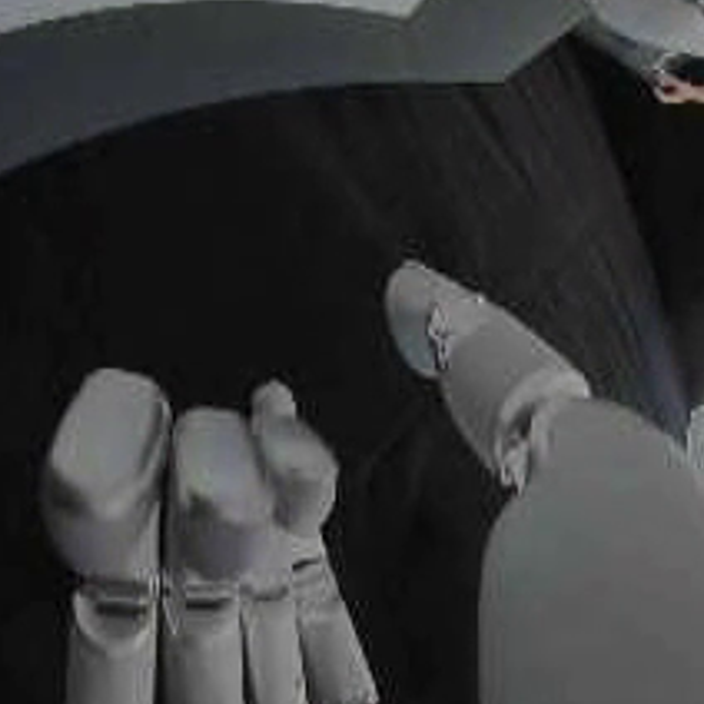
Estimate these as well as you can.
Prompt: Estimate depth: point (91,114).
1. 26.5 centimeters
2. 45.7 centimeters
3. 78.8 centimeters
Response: 1

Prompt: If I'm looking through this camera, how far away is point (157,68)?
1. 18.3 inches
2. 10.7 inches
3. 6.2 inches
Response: 2

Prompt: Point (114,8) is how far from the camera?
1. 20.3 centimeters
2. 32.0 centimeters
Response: 1

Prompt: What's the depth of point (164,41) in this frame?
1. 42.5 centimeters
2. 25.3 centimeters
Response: 2

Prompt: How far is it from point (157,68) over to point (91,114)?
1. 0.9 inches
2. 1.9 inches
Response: 2

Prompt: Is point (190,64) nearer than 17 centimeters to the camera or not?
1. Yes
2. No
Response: 2

